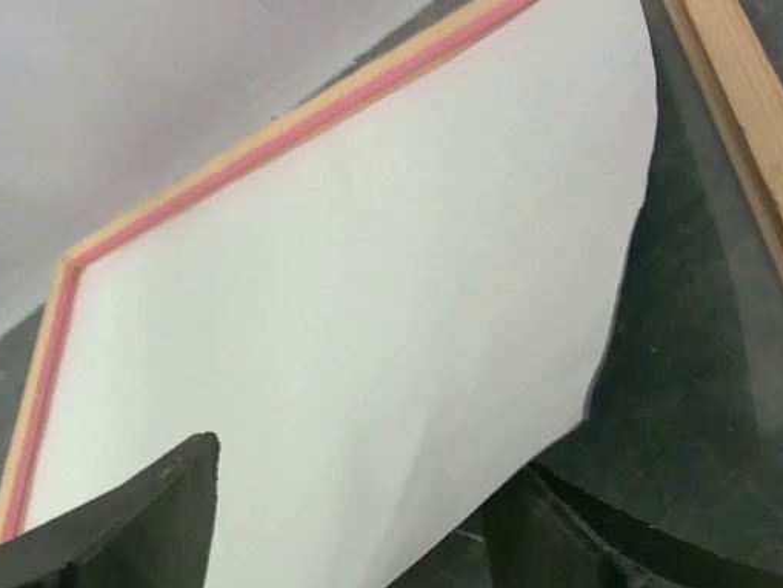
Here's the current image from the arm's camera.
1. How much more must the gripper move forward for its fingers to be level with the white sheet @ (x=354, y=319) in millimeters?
about 125 mm
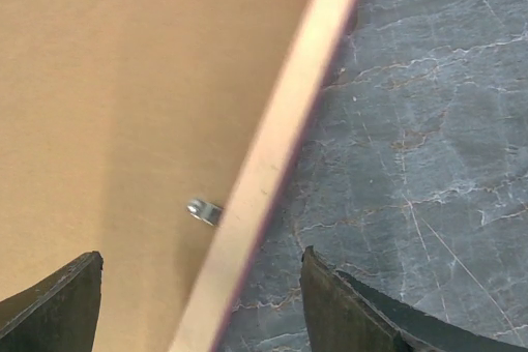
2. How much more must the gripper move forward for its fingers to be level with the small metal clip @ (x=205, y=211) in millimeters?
about 43 mm
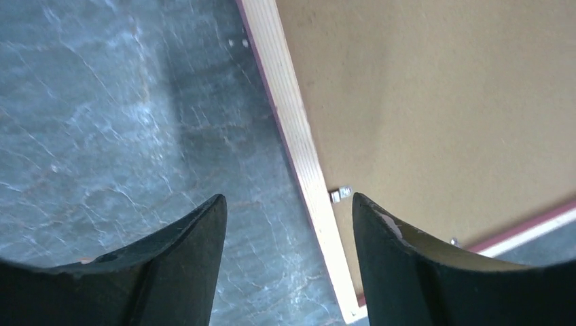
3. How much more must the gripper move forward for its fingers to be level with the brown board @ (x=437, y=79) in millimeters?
about 84 mm
